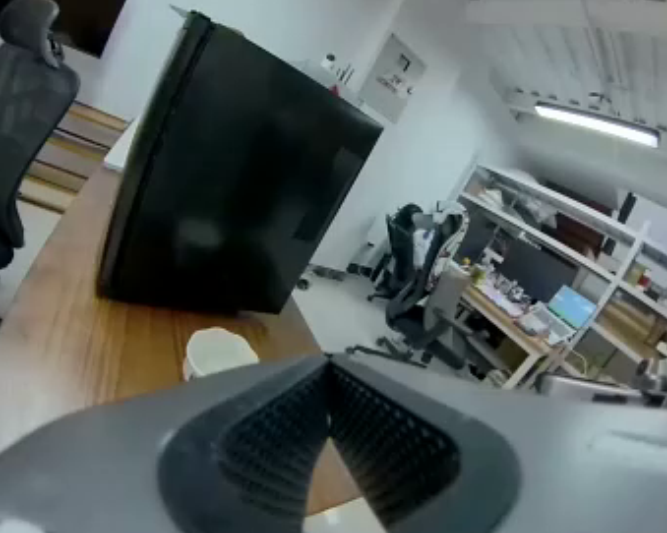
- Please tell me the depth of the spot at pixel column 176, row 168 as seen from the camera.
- 38.2 cm.
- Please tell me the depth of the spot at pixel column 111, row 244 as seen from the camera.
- 40.3 cm.
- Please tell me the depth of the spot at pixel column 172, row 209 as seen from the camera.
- 41.6 cm.
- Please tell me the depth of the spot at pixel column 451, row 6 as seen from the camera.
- 189.2 cm.
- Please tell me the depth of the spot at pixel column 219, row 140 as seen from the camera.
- 38.8 cm.
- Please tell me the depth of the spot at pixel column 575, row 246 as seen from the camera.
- 378.5 cm.
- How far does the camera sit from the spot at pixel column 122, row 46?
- 124.7 cm.
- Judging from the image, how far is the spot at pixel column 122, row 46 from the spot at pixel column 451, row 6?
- 262.3 cm.
